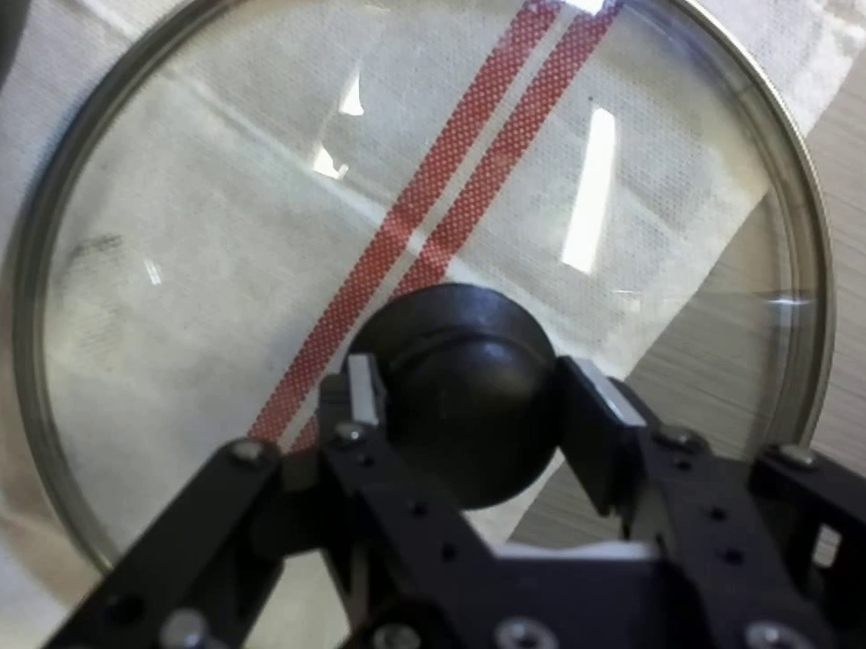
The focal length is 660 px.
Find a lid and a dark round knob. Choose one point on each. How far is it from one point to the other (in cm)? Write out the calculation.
Lid: pixel (198, 262), depth ≈ 20.0 cm
Dark round knob: pixel (474, 443), depth ≈ 15.6 cm
Offset across the image ≈ 8.8 cm
Depth offset = 20.0 − 15.6 = 4.4 cm
Total distance = √(offset across the image² + depth offset²) = √(8.8² + 4.4²) = 9.8 cm
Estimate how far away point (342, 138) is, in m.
0.193
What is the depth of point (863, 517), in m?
0.102
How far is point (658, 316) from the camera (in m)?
0.210
